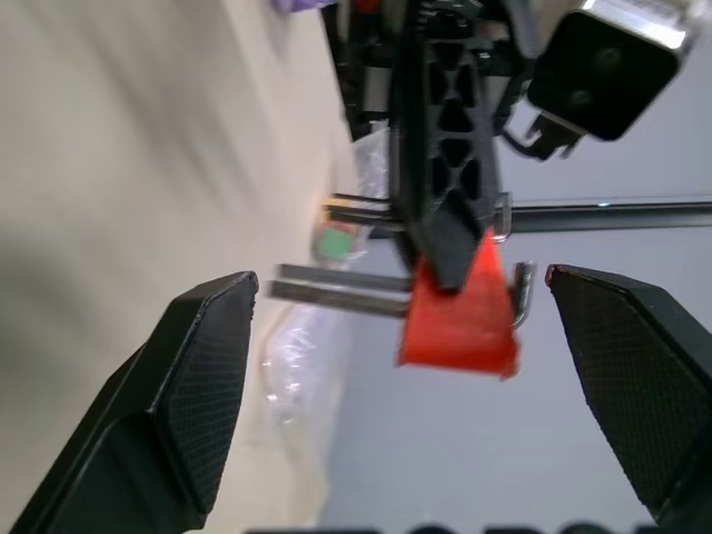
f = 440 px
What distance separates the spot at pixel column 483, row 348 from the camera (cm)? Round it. 11
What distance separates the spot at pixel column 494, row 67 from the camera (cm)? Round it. 13
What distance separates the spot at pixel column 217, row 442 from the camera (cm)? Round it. 8
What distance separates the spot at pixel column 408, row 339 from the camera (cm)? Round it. 11
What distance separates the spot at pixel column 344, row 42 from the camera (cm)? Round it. 14
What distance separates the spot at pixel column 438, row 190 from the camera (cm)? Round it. 11
